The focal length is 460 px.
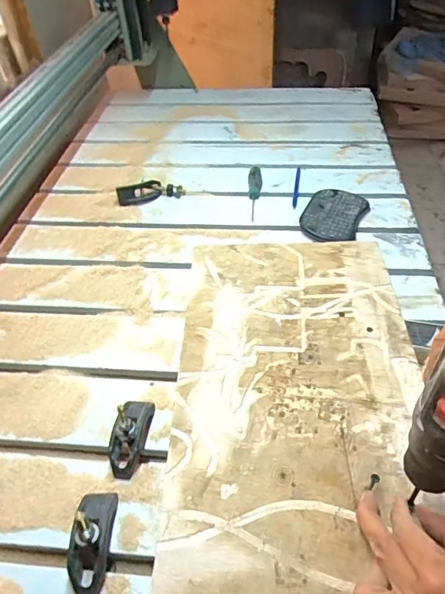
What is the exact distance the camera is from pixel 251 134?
3.310 ft

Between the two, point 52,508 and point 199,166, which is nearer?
point 52,508

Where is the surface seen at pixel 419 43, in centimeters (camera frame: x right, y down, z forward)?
(99.3, -128.2, 231.4)

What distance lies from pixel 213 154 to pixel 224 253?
385 millimetres

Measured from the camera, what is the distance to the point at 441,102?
222.7cm

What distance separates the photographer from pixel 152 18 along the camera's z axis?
1041 millimetres

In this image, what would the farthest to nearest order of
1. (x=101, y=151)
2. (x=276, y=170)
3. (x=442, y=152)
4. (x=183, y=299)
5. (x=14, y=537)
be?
(x=442, y=152) > (x=101, y=151) > (x=276, y=170) > (x=183, y=299) > (x=14, y=537)

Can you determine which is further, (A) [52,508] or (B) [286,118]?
(B) [286,118]

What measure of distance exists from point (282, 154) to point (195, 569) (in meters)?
0.776

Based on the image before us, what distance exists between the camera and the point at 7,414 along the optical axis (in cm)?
53.0

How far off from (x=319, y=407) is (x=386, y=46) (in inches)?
91.08

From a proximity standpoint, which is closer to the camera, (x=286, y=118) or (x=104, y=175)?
(x=104, y=175)

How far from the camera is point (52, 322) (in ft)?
2.073

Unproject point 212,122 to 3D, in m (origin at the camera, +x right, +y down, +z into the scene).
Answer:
(-0.024, -0.403, 1.061)

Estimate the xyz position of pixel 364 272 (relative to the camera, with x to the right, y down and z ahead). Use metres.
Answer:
(0.186, -0.032, 0.599)

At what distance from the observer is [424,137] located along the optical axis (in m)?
2.379

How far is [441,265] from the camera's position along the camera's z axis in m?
1.842

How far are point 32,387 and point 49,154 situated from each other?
1.052 m

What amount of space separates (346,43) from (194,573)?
2471mm

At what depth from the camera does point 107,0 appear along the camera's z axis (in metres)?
0.977

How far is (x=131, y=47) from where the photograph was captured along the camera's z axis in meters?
1.031

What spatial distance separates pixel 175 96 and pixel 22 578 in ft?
3.518

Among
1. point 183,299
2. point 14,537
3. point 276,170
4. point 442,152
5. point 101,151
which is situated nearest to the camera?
point 14,537
